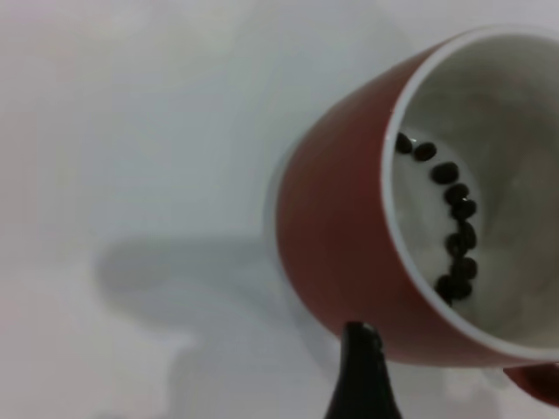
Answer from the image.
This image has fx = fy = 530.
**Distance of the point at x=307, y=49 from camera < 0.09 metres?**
no

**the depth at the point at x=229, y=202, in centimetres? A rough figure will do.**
about 20 centimetres

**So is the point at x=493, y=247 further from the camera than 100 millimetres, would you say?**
yes

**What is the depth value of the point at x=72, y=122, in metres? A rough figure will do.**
about 0.19 metres

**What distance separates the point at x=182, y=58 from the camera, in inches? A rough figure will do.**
about 8 inches

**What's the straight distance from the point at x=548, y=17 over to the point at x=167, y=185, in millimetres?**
about 191 millimetres

